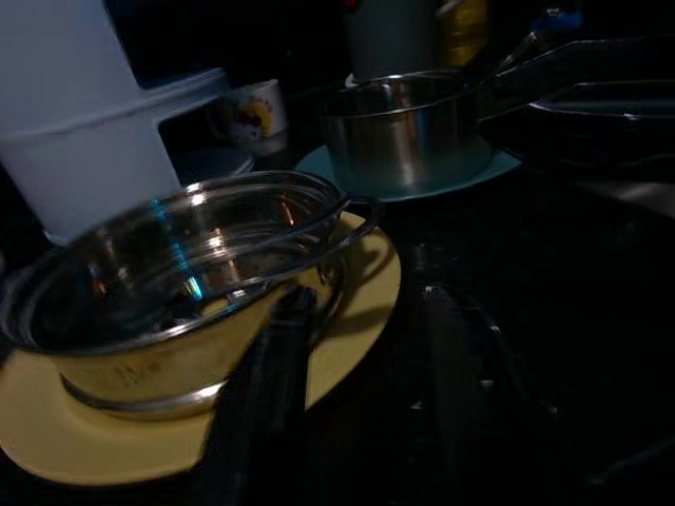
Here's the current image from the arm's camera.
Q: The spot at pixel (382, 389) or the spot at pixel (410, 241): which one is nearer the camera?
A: The spot at pixel (382, 389).
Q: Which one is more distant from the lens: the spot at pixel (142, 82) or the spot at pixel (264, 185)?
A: The spot at pixel (142, 82).
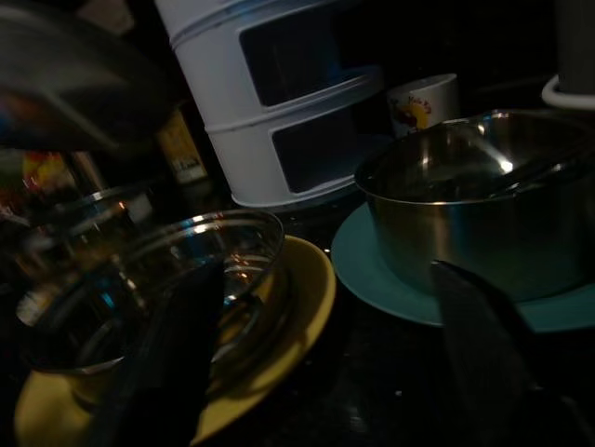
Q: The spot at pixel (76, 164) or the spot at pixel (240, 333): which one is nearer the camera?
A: The spot at pixel (240, 333).
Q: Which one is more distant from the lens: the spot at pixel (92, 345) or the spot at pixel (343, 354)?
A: The spot at pixel (92, 345).
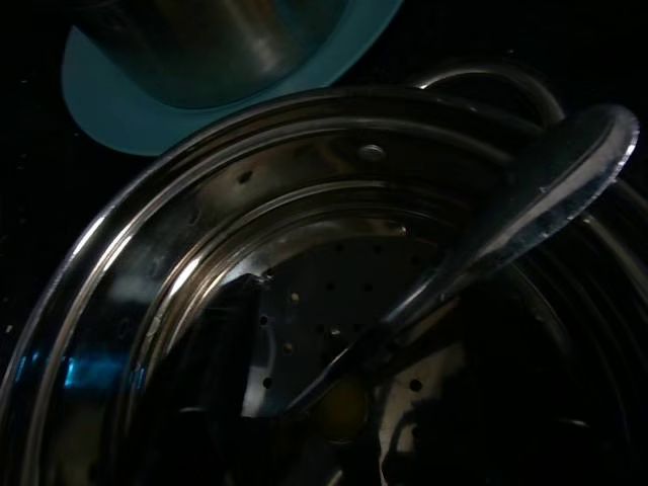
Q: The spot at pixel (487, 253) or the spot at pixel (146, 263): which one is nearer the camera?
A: The spot at pixel (487, 253).
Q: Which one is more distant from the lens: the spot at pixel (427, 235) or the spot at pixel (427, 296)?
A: The spot at pixel (427, 235).
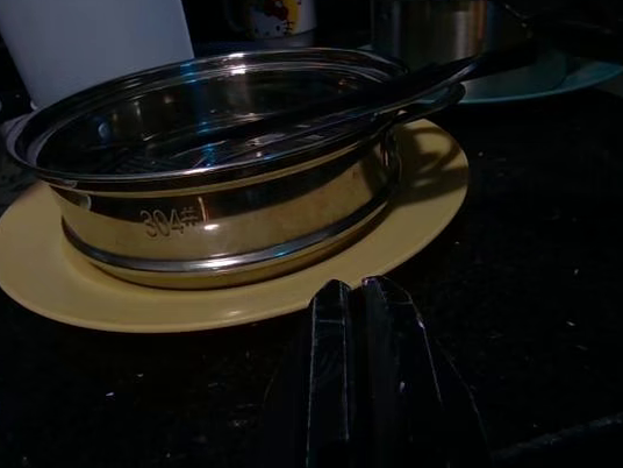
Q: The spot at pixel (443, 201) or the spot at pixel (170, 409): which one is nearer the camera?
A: The spot at pixel (170, 409).
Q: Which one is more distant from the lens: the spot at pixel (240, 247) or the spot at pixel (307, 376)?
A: The spot at pixel (240, 247).
